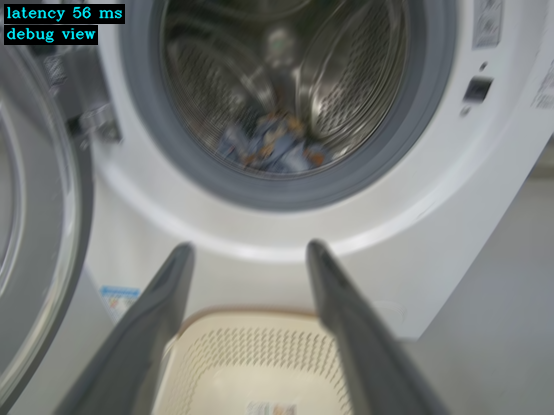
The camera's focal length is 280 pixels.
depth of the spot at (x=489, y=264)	71 cm.
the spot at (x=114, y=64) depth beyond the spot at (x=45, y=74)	5 cm.
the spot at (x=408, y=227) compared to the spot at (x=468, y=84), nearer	The spot at (x=468, y=84).
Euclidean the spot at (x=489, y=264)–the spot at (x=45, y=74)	89 cm.
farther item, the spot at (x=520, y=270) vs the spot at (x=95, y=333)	The spot at (x=520, y=270).
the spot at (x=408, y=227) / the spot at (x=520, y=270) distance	56 cm.
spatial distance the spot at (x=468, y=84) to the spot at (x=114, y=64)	33 cm.
